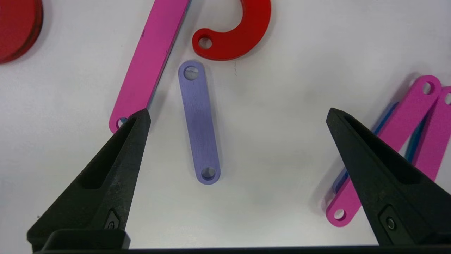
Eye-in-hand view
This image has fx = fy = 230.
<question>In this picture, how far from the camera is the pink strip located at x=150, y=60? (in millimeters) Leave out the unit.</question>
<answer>148</answer>
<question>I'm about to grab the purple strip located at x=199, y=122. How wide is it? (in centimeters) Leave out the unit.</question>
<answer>2</answer>
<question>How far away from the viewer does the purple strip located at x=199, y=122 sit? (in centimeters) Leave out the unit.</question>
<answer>16</answer>
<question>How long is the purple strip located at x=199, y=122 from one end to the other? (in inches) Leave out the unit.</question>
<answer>3</answer>
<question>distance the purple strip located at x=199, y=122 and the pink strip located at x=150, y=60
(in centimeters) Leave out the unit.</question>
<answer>5</answer>
